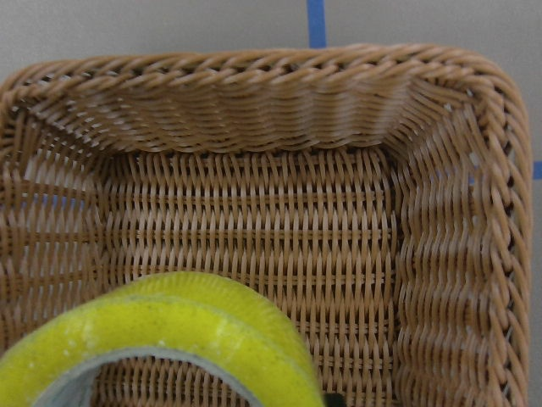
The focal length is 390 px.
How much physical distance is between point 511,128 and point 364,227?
87 mm

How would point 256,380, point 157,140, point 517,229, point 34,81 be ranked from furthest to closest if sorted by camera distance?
point 157,140, point 34,81, point 517,229, point 256,380

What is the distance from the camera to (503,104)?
149 millimetres

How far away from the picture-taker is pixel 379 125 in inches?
7.59

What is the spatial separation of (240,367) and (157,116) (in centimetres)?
12.8

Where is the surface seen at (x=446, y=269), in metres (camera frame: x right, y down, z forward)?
(0.079, 0.029, 0.177)

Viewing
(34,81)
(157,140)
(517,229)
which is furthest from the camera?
(157,140)

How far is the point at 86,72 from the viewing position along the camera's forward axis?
172mm

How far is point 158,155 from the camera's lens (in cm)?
22.9

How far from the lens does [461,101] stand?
0.524 ft

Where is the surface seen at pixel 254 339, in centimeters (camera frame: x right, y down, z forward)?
(-0.5, 3.9, 11.4)

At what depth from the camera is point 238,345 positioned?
0.113 metres

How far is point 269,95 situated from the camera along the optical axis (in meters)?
0.167

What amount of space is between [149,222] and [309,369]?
0.143 metres

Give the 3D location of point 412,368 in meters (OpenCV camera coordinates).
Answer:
(0.070, 0.081, 0.196)

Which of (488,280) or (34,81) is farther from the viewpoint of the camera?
(34,81)

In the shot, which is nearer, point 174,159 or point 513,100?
point 513,100

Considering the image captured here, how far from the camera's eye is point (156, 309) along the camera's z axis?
0.114 meters

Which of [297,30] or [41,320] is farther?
[297,30]

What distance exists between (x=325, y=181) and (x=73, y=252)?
14.6cm

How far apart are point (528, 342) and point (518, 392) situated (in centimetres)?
1.9

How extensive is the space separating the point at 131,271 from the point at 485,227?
18.7 cm

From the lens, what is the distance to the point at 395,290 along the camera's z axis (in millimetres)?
212
